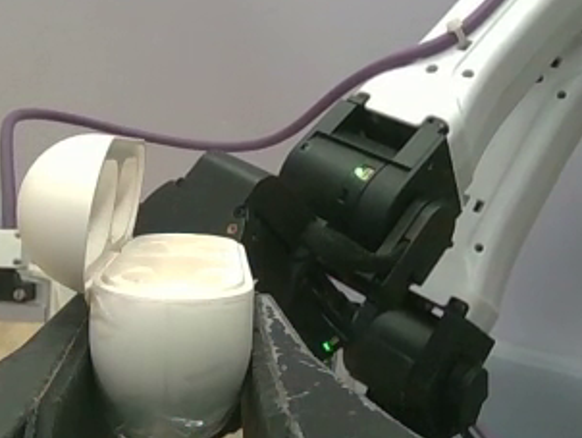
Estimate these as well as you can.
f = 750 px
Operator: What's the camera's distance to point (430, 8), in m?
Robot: Estimated at 0.711 m.
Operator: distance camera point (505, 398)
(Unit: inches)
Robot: Estimated at 27.9 in.
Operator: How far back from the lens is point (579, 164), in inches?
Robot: It's about 29.6 in away.
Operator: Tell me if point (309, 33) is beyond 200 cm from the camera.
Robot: No
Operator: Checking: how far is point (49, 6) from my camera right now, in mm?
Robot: The camera is 757 mm from point (49, 6).
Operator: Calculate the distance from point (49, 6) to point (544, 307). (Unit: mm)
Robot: Close to 598 mm.
